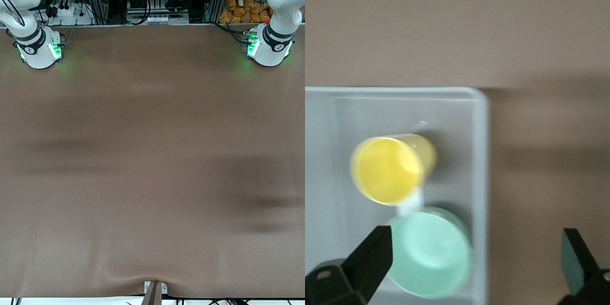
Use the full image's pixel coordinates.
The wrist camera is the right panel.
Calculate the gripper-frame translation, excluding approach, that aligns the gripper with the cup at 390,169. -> left: 118 millimetres, then up: 5 millimetres
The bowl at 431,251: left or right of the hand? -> left
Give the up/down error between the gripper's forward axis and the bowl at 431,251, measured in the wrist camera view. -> down: 123 millimetres
